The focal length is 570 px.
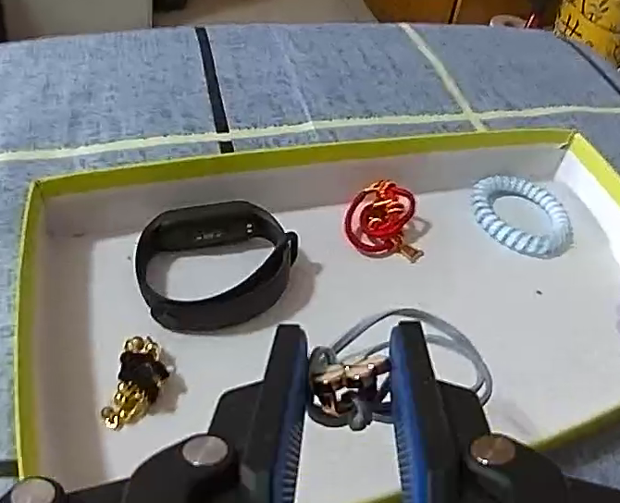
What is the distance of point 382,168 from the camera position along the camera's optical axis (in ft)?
0.875

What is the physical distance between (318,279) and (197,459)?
16.2 cm

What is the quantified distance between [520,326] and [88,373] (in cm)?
17.6

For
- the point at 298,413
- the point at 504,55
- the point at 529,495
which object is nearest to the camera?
the point at 529,495

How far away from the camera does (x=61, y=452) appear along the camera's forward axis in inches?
6.78

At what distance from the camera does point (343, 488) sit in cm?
18.0

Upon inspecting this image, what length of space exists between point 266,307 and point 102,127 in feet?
0.487

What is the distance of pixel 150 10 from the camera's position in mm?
1276

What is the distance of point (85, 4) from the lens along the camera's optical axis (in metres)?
1.205

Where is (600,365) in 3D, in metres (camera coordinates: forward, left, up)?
(0.222, -0.125, -0.052)

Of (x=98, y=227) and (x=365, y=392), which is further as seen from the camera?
(x=98, y=227)

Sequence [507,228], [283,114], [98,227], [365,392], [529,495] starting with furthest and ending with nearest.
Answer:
1. [283,114]
2. [507,228]
3. [98,227]
4. [365,392]
5. [529,495]

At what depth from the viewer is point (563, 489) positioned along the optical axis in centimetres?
7.0

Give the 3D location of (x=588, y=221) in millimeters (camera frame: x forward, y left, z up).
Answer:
(284, -151, 14)

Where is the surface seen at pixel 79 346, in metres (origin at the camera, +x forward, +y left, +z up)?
(0.203, 0.088, -0.037)

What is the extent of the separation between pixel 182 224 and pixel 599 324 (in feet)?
0.627

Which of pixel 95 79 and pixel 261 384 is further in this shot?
pixel 95 79

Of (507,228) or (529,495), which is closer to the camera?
(529,495)

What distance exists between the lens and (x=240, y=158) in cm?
24.3

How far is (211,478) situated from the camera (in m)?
0.076

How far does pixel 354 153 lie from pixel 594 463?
17.1 cm

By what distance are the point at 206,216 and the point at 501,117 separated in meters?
0.211

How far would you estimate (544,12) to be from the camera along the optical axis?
106.0 centimetres
